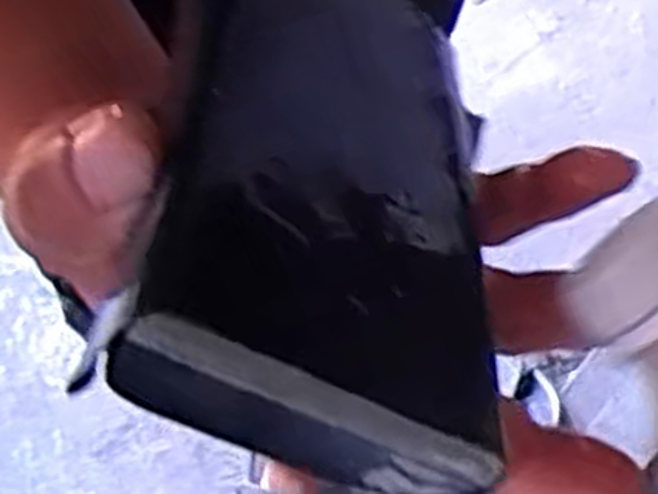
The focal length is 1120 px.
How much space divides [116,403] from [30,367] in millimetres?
96

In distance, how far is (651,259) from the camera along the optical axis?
21.0 centimetres

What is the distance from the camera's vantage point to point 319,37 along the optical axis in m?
0.25

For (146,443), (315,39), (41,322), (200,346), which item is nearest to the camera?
(200,346)

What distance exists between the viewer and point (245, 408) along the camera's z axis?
0.18 m

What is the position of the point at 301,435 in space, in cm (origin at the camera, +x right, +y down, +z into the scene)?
(-0.4, 3.0, 18.3)

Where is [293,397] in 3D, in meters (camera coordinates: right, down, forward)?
(-0.005, 0.023, 0.178)

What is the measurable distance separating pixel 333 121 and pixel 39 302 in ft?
3.19

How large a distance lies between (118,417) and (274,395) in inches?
35.42

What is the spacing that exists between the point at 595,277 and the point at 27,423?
3.017ft

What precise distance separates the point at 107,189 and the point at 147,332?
0.150ft

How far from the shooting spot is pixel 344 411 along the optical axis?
0.593 ft

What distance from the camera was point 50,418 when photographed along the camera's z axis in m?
1.06

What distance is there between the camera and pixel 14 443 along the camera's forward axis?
104.9 centimetres

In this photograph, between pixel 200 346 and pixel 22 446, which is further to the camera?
pixel 22 446

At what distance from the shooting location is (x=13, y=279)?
46.94 inches

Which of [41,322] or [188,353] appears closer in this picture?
[188,353]

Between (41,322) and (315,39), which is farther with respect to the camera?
(41,322)

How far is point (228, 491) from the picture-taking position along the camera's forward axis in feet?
3.27

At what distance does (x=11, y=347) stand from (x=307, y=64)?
94.3 cm

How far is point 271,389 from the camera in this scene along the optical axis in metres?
0.18

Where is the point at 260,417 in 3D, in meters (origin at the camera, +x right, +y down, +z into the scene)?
(-0.011, 0.027, 0.180)

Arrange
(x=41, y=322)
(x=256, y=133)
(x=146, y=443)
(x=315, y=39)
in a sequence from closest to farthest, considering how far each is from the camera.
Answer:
(x=256, y=133), (x=315, y=39), (x=146, y=443), (x=41, y=322)
